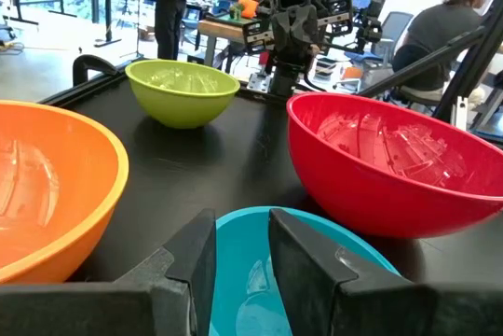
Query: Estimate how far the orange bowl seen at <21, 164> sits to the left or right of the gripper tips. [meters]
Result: Approximately 0.188 m left.
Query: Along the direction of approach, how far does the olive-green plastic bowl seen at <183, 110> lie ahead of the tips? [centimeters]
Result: About 36.7 cm.
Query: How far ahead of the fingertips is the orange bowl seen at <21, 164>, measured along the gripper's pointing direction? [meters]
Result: Around 0.165 m forward.
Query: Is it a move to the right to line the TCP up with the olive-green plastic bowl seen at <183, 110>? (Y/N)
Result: N
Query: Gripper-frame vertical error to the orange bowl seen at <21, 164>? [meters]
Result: It's 0.034 m down in the gripper's frame.
